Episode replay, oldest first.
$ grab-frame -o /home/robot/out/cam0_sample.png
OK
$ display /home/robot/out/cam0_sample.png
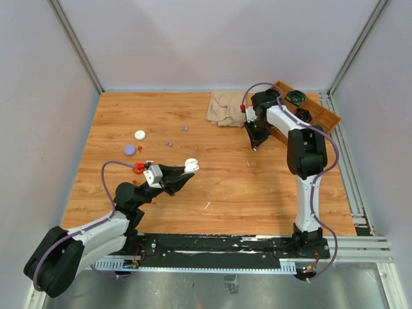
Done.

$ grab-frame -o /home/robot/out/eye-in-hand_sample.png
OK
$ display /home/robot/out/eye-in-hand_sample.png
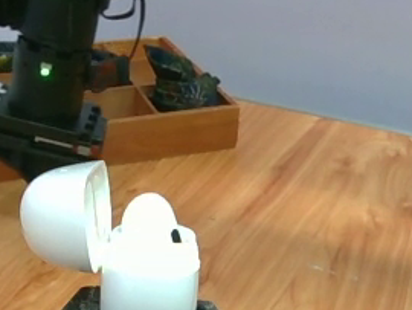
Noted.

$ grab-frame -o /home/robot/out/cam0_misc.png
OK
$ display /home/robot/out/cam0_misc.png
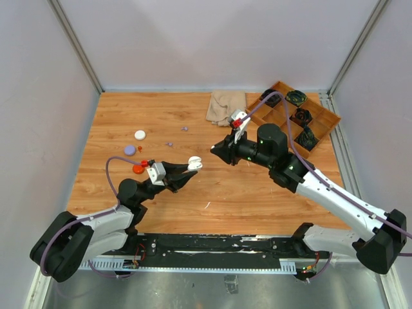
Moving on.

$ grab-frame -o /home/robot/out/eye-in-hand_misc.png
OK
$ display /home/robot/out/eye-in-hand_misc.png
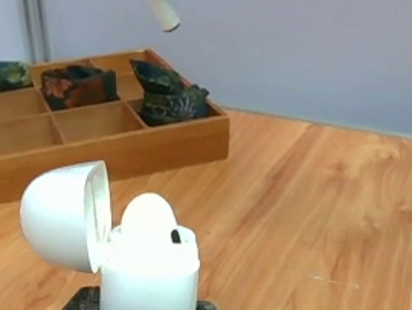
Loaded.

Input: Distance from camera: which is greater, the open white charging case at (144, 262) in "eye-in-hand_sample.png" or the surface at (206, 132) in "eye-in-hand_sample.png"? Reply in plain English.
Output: As for the open white charging case at (144, 262) in "eye-in-hand_sample.png" and the surface at (206, 132) in "eye-in-hand_sample.png", the farther away is the surface at (206, 132) in "eye-in-hand_sample.png".
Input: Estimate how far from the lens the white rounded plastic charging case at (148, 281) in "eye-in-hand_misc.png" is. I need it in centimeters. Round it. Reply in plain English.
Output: The distance from the camera to the white rounded plastic charging case at (148, 281) in "eye-in-hand_misc.png" is 11 centimetres.
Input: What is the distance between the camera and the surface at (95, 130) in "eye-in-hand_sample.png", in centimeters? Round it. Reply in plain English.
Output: Measured from the camera, the surface at (95, 130) in "eye-in-hand_sample.png" is 47 centimetres away.
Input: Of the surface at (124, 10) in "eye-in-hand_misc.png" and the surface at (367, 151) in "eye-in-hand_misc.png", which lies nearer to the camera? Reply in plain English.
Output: Of the surface at (124, 10) in "eye-in-hand_misc.png" and the surface at (367, 151) in "eye-in-hand_misc.png", the shallower in depth is the surface at (367, 151) in "eye-in-hand_misc.png".
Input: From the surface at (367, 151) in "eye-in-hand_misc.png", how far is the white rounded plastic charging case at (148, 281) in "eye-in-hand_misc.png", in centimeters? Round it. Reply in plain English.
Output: The straight-line distance between the surface at (367, 151) in "eye-in-hand_misc.png" and the white rounded plastic charging case at (148, 281) in "eye-in-hand_misc.png" is 60 centimetres.
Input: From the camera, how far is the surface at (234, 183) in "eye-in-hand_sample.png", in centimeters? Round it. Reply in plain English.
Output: Looking through the camera, the surface at (234, 183) in "eye-in-hand_sample.png" is about 60 centimetres away.
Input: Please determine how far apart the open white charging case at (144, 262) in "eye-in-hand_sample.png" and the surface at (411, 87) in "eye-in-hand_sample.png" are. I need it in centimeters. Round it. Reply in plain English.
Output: In the real scene, the open white charging case at (144, 262) in "eye-in-hand_sample.png" and the surface at (411, 87) in "eye-in-hand_sample.png" are separated by 74 centimetres, point to point.
